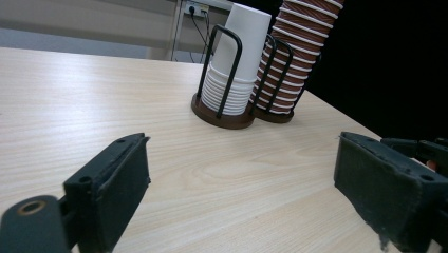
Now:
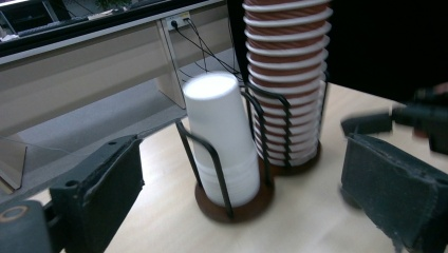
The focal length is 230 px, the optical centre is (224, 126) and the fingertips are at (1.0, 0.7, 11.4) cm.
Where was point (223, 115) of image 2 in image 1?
[254, 27]
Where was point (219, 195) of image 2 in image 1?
[216, 98]
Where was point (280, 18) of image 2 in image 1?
[309, 2]
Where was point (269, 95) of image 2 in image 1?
[283, 44]
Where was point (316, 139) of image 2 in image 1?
[293, 105]
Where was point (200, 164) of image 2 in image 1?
[212, 66]
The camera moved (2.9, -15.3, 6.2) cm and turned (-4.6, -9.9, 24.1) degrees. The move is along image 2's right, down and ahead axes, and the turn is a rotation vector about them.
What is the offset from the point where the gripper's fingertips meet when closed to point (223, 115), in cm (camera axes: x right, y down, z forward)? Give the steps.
Match in image 1: (254, 27)
Lens distortion: small
Without the rotation = (254, 27) rotated by (4.6, 9.9, -24.1) degrees = (246, -10)
Shift in y = -10 - 115 = -125 px
Pixels from centre = -10 - 126 = -136 px
Depth = (focal length * move down - pixels from centre * move ahead) / shift = (230 * (-15.3) - (-136) * 6.2) / (-125) = (-3519 - (-843.2)) / (-125) = -2675.8 / (-125) = 21.4 cm
Right of the camera = (x - centre x) * depth / focal length = (223 - 224) * 21.4 / 230 = -0.1 cm
Down from the camera = (y - centre y) * depth / focal length = (115 - 126) * 21.4 / 230 = -1.0 cm
Offset = (right, down, depth) - fingertips = (-0.1, -1.0, 21.4) - (1.0, 0.7, 11.4) = (-1.1, -1.7, 10.0) cm
Between the fingers? no
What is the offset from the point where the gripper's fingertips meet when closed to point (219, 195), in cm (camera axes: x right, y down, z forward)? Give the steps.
Match in image 1: (216, 98)
Lens distortion: small
Without the rotation = (216, 98) rotated by (4.6, 9.9, -24.1) degrees = (240, 77)
Shift in y = 77 - 195 = -118 px
Pixels from centre = 77 - 126 = -49 px
Depth = (focal length * move down - pixels from centre * move ahead) / shift = (230 * (-15.3) - (-49) * 6.2) / (-118) = (-3519 - (-303.8)) / (-118) = -3215.2 / (-118) = 27.2 cm
Right of the camera = (x - centre x) * depth / focal length = (219 - 224) * 27.2 / 230 = -0.6 cm
Down from the camera = (y - centre y) * depth / focal length = (195 - 126) * 27.2 / 230 = 8.2 cm
Offset = (right, down, depth) - fingertips = (-0.6, 8.2, 27.2) - (1.0, 0.7, 11.4) = (-1.6, 7.5, 15.8) cm
Between the fingers? no
